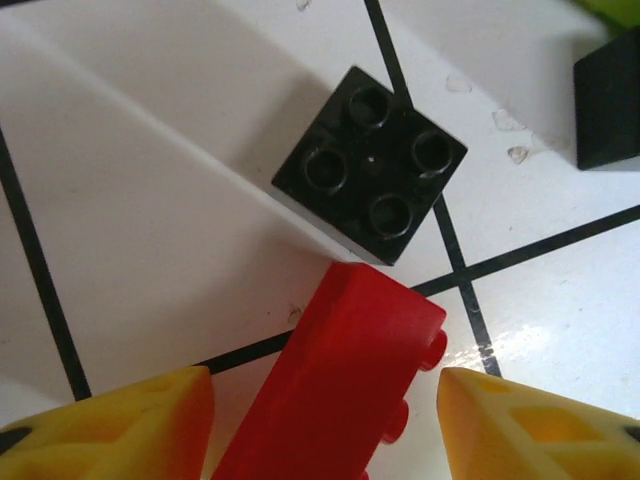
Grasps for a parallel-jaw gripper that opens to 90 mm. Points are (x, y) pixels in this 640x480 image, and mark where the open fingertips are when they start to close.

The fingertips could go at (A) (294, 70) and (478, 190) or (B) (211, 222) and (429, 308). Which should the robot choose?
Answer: A

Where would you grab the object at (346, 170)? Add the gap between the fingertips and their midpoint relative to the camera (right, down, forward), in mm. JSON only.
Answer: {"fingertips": [[266, 111], [446, 241]], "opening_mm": 55, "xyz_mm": [10, -16, 98]}

